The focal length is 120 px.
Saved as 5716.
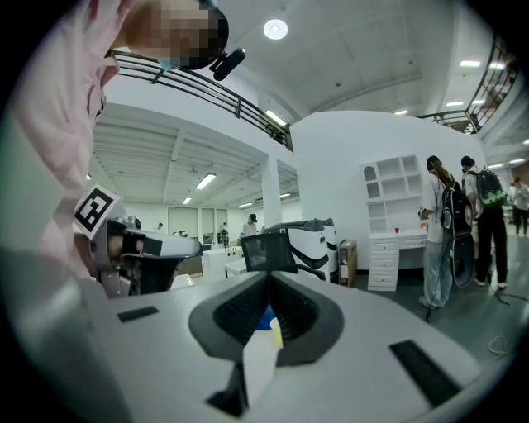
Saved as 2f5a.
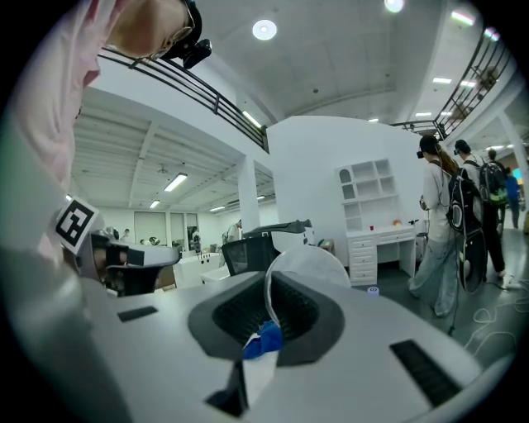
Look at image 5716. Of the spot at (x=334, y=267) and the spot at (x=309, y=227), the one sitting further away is the spot at (x=334, y=267).
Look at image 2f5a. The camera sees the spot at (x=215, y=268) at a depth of 356 cm.
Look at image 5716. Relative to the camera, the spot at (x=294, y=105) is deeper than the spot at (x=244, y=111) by 174 cm.
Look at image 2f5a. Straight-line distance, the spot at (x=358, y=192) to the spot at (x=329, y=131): 144 cm.
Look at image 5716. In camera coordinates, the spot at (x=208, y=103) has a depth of 138 cm.
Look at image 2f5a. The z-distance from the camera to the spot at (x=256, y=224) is 196 cm.
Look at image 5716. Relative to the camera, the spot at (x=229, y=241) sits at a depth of 517 cm.
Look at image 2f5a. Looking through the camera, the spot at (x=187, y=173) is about 265 cm away.
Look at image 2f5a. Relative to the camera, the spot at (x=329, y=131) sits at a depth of 218 cm.
